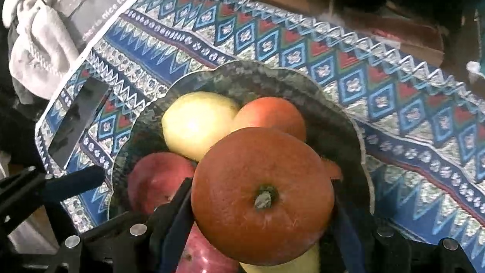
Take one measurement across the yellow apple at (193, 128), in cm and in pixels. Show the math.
Actual span ≈ 6.2 cm
Endpoints: (184, 155), (208, 92)
Apparent span = √((208 - 184)² + (155 - 92)²) = 67 px
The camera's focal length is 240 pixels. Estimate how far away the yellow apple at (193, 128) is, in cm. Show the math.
Depth = focal length × actual span / apparent span = 240 × 6.2 / 67 = 22.2 cm
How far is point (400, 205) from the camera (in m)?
0.16
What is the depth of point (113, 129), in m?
0.29
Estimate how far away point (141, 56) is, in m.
0.32
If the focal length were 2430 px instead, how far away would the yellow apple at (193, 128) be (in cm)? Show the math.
Depth = focal length × actual span / apparent span = 2430 × 6.2 / 67 = 224.9 cm
